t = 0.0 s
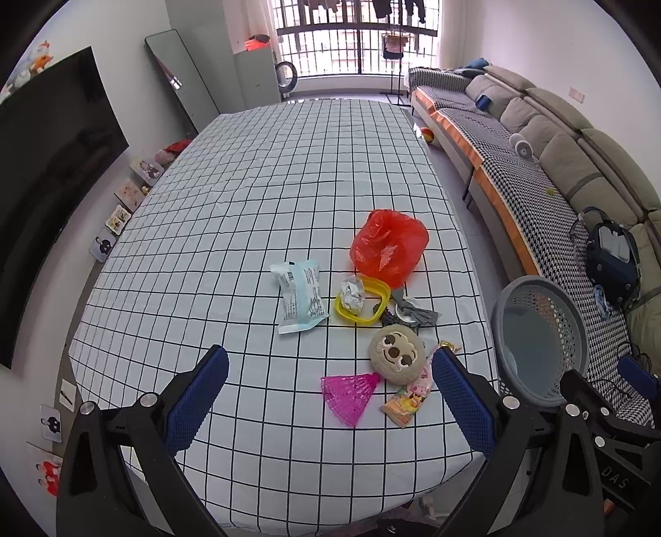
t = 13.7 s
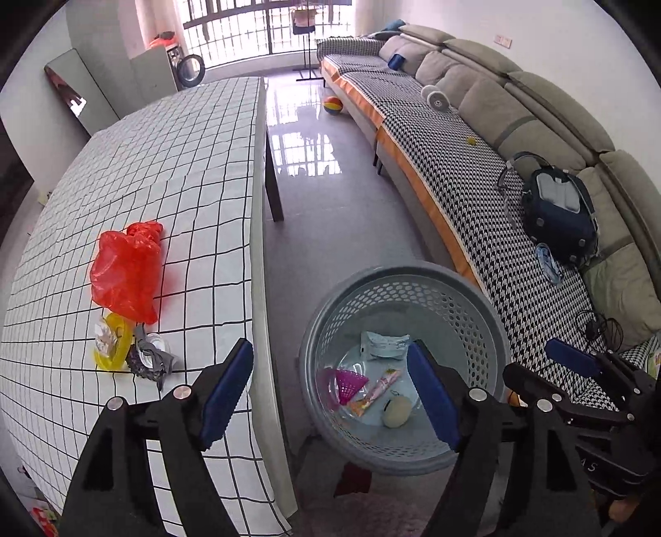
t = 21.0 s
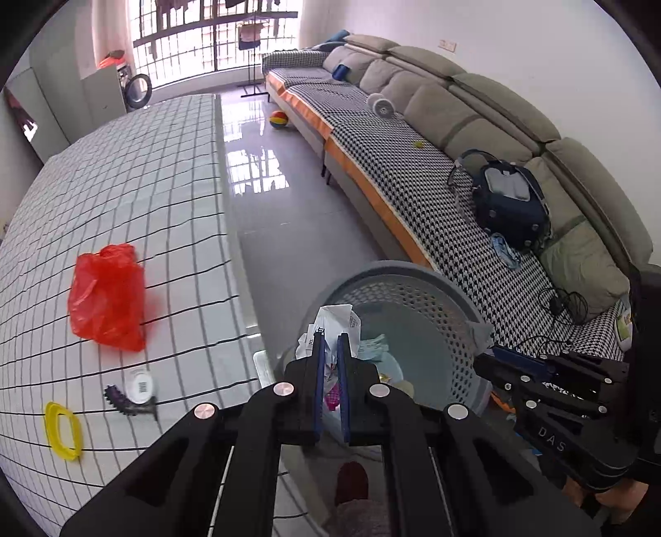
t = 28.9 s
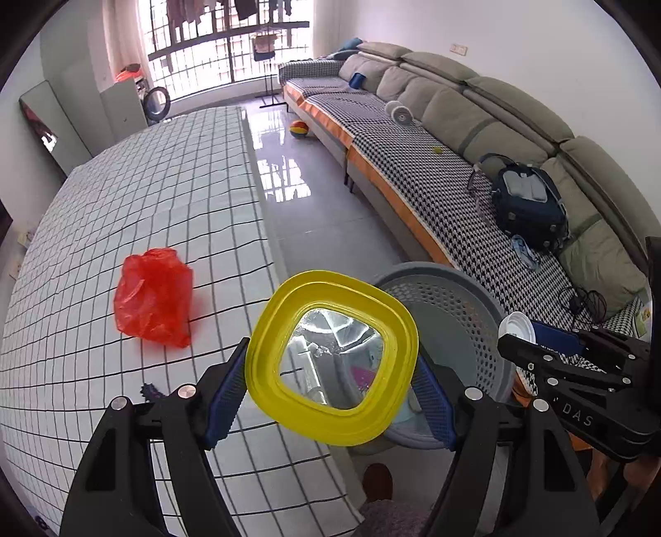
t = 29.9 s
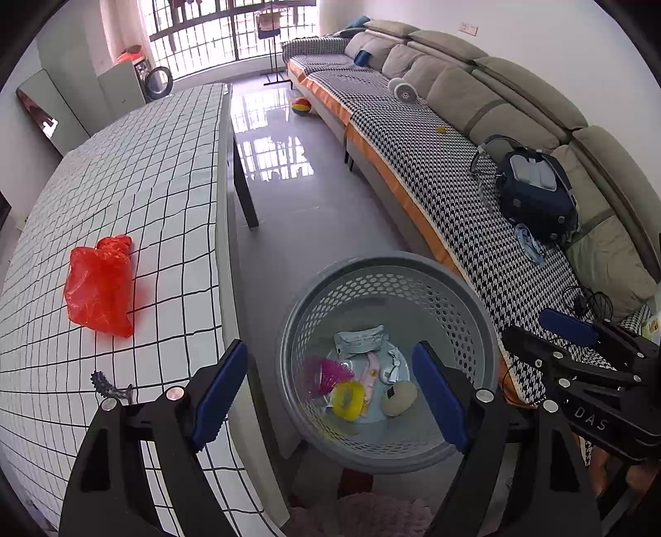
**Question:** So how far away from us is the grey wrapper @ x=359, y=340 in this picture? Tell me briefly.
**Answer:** Roughly 47.1 cm from the viewpoint.

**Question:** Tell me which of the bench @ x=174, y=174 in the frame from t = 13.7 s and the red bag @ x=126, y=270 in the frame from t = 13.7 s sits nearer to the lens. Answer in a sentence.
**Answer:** The nearer one is the red bag.

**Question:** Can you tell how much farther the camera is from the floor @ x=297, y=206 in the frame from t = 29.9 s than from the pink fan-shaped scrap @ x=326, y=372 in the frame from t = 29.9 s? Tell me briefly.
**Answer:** Close to 86.5 cm.

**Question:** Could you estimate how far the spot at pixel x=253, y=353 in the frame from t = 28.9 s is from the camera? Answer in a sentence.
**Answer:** That's 10.2 cm.

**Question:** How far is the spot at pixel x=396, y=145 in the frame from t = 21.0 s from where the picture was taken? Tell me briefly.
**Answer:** About 106.3 cm from the camera.

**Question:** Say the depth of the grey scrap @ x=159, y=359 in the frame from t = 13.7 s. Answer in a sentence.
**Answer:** The grey scrap @ x=159, y=359 in the frame from t = 13.7 s sits about 21.0 cm away.

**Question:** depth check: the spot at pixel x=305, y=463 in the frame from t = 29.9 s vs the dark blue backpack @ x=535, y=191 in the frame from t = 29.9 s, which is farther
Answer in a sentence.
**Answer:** The more distant is the spot at pixel x=305, y=463 in the frame from t = 29.9 s.

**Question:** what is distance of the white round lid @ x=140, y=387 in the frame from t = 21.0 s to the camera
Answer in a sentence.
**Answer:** The white round lid @ x=140, y=387 in the frame from t = 21.0 s sits about 19.4 cm away.

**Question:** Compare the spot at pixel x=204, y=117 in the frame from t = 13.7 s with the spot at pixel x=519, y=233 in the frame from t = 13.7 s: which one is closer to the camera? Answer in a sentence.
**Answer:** The spot at pixel x=204, y=117 in the frame from t = 13.7 s is closer to the camera.

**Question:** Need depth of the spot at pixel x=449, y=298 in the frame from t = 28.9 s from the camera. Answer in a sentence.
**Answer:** That's 39.5 cm.

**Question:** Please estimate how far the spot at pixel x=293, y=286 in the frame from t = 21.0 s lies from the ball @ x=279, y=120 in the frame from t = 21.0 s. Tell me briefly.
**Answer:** 158.7 cm or so.

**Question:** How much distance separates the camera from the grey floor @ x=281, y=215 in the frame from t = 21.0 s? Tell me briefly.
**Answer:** About 137.0 cm from the camera.

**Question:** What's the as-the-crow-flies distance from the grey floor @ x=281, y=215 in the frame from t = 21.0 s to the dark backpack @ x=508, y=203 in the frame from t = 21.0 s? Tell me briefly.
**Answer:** 112.8 cm or so.

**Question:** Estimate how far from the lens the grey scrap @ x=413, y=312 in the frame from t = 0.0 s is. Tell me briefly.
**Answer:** Estimated at 33.9 cm.

